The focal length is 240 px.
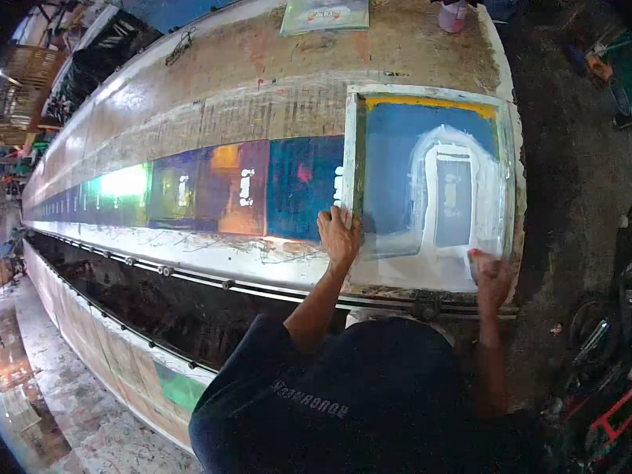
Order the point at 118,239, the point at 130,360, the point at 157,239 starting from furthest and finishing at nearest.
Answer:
1. the point at 130,360
2. the point at 118,239
3. the point at 157,239

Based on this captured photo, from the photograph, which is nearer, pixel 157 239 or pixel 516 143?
pixel 516 143

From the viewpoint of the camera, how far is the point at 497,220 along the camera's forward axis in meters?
0.512

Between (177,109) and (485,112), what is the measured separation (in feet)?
3.574

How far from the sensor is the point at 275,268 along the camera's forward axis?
0.691 metres

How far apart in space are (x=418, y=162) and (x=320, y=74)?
39.2 centimetres

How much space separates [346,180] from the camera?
58.4 cm

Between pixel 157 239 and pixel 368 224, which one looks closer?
pixel 368 224

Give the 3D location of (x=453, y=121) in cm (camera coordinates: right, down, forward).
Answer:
(36.7, -31.4, 52.5)

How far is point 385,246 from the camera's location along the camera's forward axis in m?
0.611

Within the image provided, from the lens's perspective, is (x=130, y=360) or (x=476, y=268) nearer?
(x=476, y=268)

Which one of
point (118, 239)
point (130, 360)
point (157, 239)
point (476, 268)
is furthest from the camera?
point (130, 360)

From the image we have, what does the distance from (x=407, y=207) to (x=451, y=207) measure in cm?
12.0

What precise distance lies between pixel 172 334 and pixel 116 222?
951 mm

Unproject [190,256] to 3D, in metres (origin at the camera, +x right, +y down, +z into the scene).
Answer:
(-0.446, 0.067, 0.780)

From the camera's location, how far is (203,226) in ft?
2.525

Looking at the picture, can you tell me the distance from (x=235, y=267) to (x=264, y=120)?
0.462 meters

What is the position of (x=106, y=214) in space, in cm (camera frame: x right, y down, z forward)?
(-117.4, -13.7, 97.4)

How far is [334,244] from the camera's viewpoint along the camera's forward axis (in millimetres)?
561

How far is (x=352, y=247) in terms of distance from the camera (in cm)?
55.9

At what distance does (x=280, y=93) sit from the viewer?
654mm

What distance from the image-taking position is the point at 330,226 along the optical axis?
1.875ft

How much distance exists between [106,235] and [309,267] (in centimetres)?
118.4
